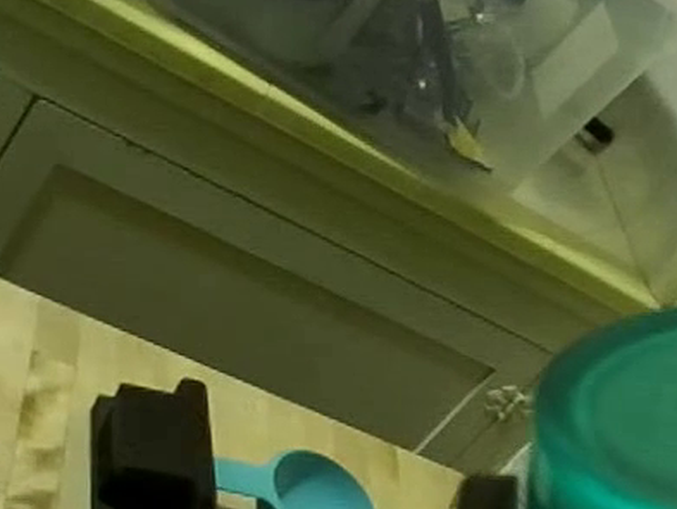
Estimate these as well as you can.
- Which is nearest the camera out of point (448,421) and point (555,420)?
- Point (555,420).
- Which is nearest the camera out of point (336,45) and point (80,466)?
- Point (80,466).
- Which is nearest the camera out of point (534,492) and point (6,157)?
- Point (534,492).
